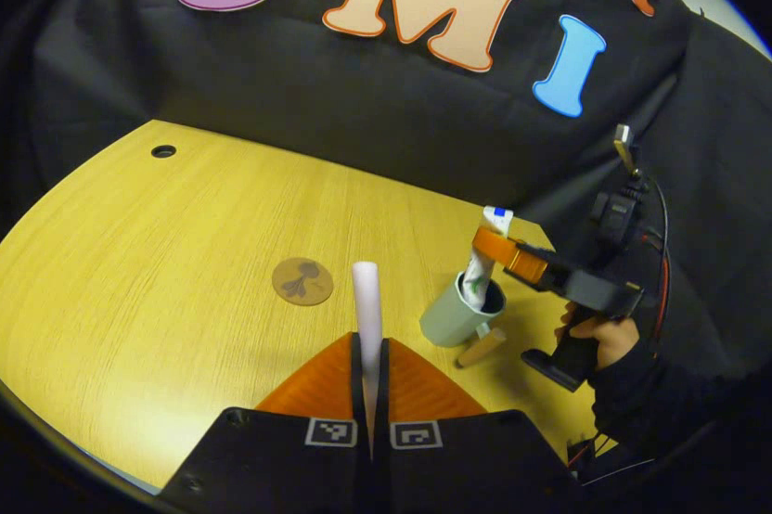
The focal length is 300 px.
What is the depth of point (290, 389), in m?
0.087
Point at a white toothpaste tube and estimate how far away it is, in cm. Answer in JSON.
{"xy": [482, 272], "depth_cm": 32.2}
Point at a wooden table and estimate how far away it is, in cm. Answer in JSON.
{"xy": [152, 249], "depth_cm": 32.2}
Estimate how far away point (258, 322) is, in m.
0.299
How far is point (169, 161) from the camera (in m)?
0.479
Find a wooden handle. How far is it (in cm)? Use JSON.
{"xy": [481, 348], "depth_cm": 28.1}
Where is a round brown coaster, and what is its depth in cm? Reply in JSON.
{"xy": [302, 282], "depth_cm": 36.7}
